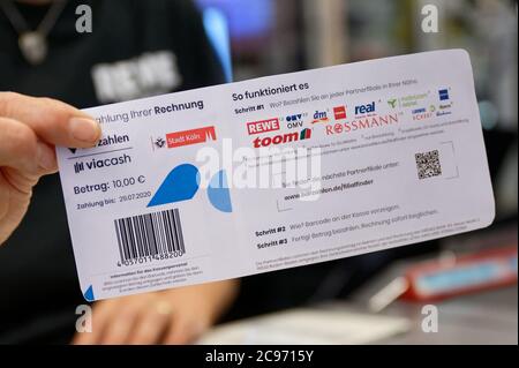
Query: What's the camera's distance to pixel <446, 120> in cm?
Result: Around 58.0 cm
Query: Find the distance between pixel <195, 241> and the barcode at <150, 235>. (Unit: cm)
Result: Around 2.3 cm
Query: Could you tell me how far apart pixel <446, 120> and pixel <128, 282> really are in cm?
Result: Around 18.7 cm
Query: What's the camera depth reading for the barcode at <150, 235> in cm?
Result: Around 56.5 cm
Query: What depth would a depth sensor at the camera report for pixel <195, 241> in cm?
Result: Around 56.6 cm
